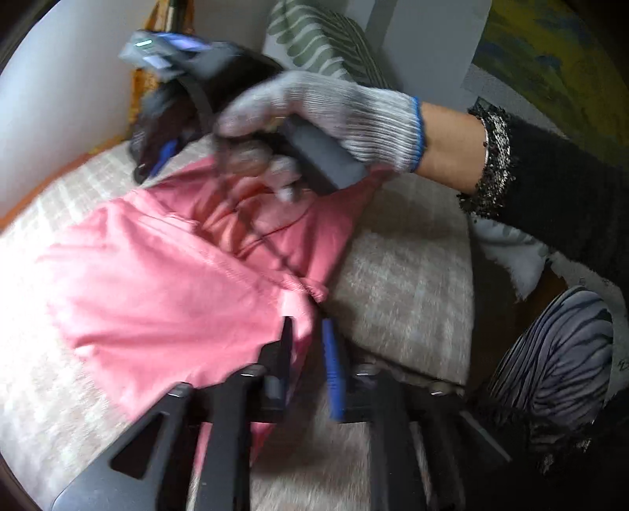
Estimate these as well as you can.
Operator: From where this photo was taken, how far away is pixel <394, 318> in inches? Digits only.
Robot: 7.4
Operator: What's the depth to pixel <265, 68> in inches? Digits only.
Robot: 4.7
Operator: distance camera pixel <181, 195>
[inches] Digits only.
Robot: 8.7
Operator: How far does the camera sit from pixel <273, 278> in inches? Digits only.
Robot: 7.3
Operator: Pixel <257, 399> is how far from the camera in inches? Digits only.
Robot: 2.7
